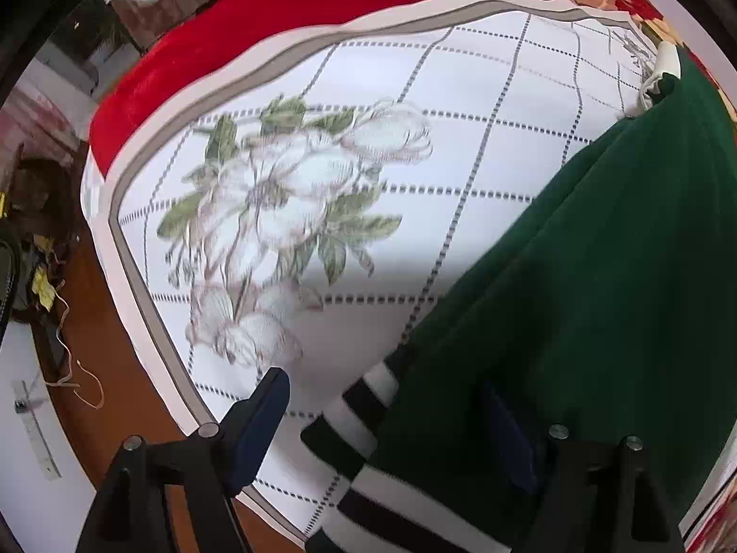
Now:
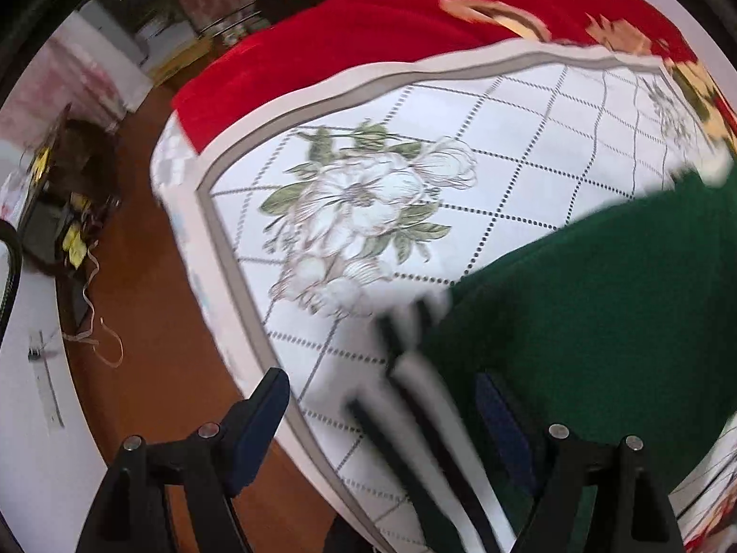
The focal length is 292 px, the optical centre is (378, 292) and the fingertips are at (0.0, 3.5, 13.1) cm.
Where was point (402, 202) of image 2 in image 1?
[329, 193]
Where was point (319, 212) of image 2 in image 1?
[220, 226]
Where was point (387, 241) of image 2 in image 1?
[309, 252]
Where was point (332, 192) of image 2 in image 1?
[235, 196]
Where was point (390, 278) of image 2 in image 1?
[320, 306]
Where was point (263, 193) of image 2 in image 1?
[159, 213]
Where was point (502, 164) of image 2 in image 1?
[465, 125]
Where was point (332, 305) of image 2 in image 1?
[250, 352]
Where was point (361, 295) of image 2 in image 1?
[283, 336]
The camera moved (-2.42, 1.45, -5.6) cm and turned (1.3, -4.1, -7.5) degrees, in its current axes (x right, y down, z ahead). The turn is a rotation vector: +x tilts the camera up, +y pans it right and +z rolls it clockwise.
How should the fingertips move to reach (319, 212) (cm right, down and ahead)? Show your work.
In image 1: (220, 226)
Lens distortion: too large to triangulate
Depth by eye ≈ 18.7 cm
Right of the camera ≈ -4.0 cm
Down from the camera ≈ -5.3 cm
Offset = (right, down, depth) − fingertips = (-4.0, -5.3, 18.7) − (0.0, 3.5, 13.1) = (-4.0, -8.8, 5.6) cm
Between the fingers? no
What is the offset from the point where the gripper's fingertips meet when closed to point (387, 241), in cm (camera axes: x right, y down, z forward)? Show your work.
In image 1: (309, 252)
Lens distortion: small
Without the rotation = (309, 252) rotated by (-1.3, 4.1, 7.5) degrees = (336, 252)
Disparity in x = 336 − 387 = -51 px
Pixels from centre = 336 − 378 = -42 px
Depth = (focal length × move right − pixels from centre × move ahead) / disparity = (292 × (-2.42) − (-42) × (-5.6)) / (-51) = (-706.64 − 235.2) / (-51) = -941.84 / (-51) = 18.5 cm
Right of the camera = (x − centre x) × depth / focal length = (387 − 378) × 18.5 / 292 = 0.6 cm
Down from the camera = (y − centre y) × depth / focal length = (241 − 292) × 18.5 / 292 = -3.2 cm
Offset = (right, down, depth) − fingertips = (0.6, -3.2, 18.5) − (0.0, 3.5, 13.1) = (0.6, -6.7, 5.4) cm
Between the fingers? no
